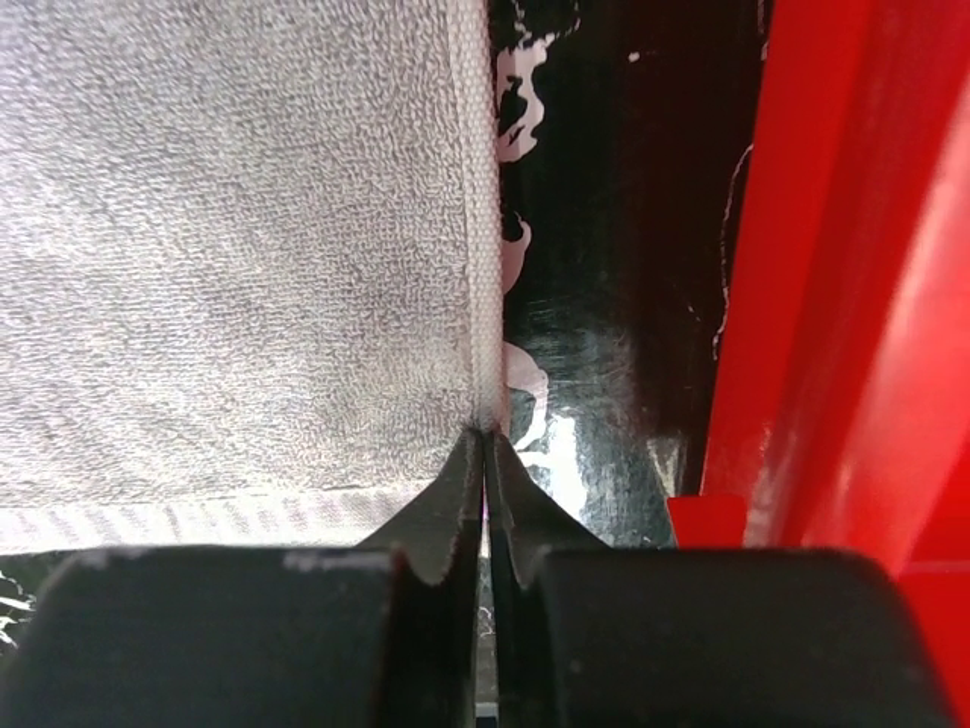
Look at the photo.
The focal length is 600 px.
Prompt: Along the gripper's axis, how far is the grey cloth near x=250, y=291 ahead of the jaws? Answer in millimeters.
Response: 15 millimeters

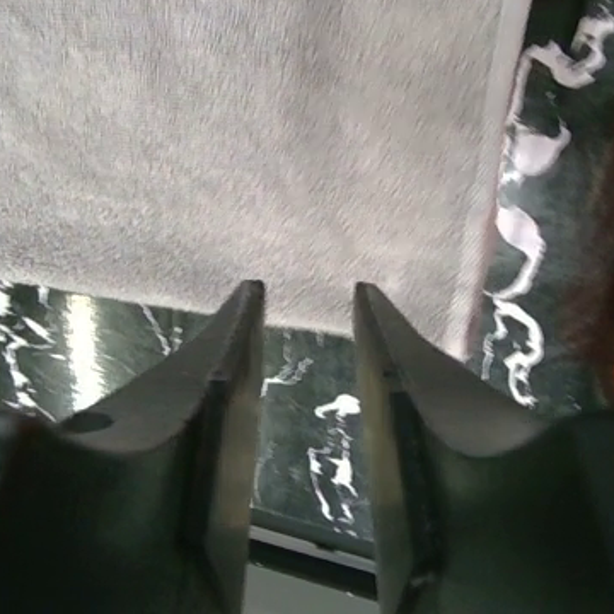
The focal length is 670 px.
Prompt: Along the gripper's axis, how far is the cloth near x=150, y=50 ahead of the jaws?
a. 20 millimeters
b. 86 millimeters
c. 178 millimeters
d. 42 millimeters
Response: b.

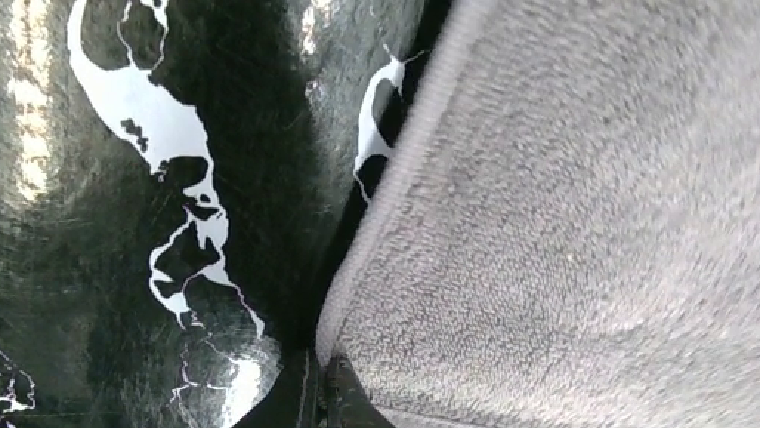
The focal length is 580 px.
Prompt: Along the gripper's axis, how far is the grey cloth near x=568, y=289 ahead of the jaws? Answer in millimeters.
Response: 16 millimeters

